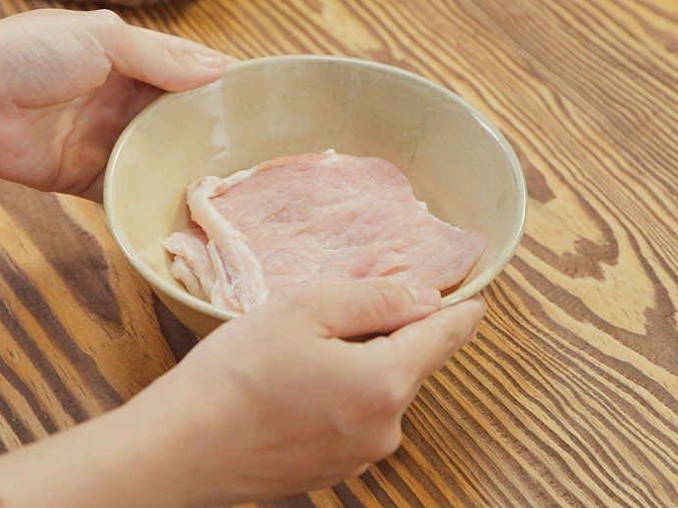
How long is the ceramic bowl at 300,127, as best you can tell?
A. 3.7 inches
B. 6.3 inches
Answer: B
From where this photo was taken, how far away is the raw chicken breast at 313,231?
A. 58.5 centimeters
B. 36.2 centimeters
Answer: A
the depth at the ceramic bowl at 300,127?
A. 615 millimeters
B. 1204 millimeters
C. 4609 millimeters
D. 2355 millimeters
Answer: A
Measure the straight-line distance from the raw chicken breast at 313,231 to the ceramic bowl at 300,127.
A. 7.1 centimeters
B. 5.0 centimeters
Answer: B
